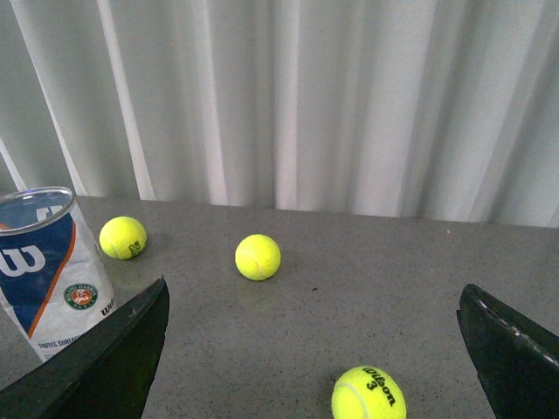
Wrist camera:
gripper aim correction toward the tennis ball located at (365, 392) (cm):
right: 6.7, down: 21.9
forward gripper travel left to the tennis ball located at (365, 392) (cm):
10.9
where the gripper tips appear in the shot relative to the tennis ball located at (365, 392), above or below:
above
